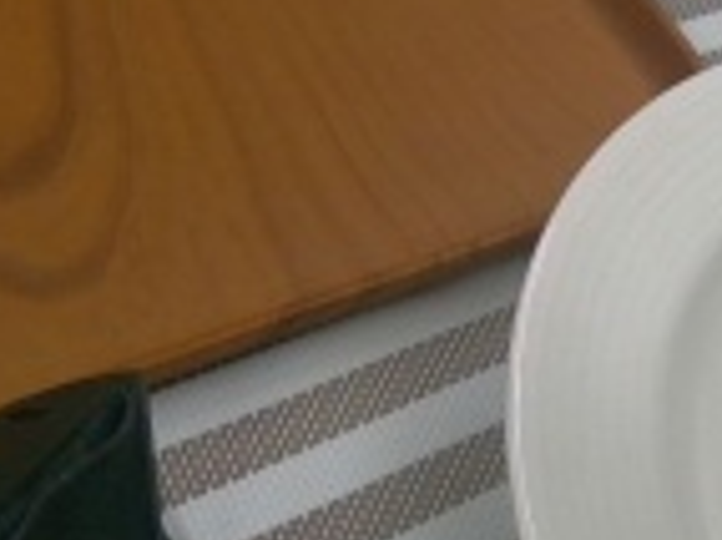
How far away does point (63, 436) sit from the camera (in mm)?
82

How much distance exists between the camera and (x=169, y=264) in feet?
0.74

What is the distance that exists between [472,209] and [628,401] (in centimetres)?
6.9

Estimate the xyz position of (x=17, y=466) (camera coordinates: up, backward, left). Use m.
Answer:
(-0.014, -0.079, 0.023)

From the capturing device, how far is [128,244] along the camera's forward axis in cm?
22.7

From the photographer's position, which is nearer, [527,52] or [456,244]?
[456,244]

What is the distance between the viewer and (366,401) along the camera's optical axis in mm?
214

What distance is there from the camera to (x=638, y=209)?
8.05 inches

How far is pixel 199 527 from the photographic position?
197 millimetres

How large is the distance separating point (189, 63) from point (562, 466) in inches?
5.17

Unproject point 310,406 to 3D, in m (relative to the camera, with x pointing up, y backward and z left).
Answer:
(-0.026, -0.213, 0.009)

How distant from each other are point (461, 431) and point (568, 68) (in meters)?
0.10

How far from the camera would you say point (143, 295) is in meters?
0.22

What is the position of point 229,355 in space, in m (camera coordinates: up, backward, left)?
(-0.017, -0.213, 0.024)

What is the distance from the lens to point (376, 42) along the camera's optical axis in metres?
0.26

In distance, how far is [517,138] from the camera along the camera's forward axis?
25.3 centimetres

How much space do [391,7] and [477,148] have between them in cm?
4.6

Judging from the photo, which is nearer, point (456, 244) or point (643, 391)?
point (643, 391)

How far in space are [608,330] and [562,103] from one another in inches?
3.38

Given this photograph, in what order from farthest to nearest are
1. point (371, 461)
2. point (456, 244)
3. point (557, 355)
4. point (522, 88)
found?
1. point (522, 88)
2. point (456, 244)
3. point (371, 461)
4. point (557, 355)

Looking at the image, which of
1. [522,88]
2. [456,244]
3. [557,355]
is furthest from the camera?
[522,88]

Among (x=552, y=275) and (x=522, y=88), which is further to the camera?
(x=522, y=88)
